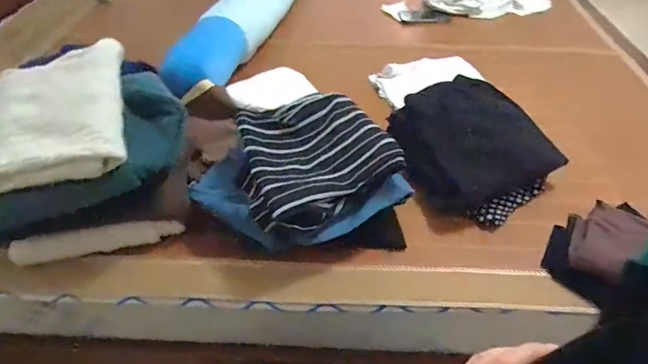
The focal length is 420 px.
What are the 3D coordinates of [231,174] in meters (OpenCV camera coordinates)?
(-0.161, -0.012, 0.744)

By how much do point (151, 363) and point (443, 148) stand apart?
774mm

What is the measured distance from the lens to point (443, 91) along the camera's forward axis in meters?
0.926

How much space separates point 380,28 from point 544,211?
0.889 metres

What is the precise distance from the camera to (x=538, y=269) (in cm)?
71.6

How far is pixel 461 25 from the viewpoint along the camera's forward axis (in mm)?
1488

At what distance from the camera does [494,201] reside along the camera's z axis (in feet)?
2.679

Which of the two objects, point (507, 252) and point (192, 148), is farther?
point (192, 148)

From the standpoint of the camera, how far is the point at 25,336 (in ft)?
2.580

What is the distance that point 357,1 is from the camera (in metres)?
1.603

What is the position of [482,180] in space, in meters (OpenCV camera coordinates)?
(0.321, -0.002, 0.850)

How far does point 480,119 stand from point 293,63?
58.1 cm

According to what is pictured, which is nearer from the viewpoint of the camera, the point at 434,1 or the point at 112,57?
the point at 112,57

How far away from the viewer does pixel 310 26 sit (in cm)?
137.2

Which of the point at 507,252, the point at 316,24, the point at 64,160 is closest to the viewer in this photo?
the point at 64,160

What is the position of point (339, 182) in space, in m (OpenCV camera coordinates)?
(0.026, 0.002, 0.692)

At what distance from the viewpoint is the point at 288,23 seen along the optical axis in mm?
1363

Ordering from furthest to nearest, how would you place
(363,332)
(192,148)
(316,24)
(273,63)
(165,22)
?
(165,22) > (316,24) > (273,63) > (363,332) > (192,148)

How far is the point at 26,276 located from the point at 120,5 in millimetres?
1119

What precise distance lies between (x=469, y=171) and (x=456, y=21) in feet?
2.865

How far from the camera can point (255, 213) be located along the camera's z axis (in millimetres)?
683

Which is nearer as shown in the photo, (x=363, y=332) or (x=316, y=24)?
(x=363, y=332)

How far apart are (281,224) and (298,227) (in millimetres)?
29
